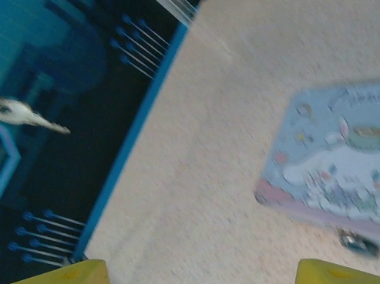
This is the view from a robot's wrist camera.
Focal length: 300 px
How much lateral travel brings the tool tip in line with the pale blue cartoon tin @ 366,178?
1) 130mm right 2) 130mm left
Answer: 1)
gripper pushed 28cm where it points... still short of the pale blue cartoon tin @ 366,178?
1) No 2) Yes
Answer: 1)
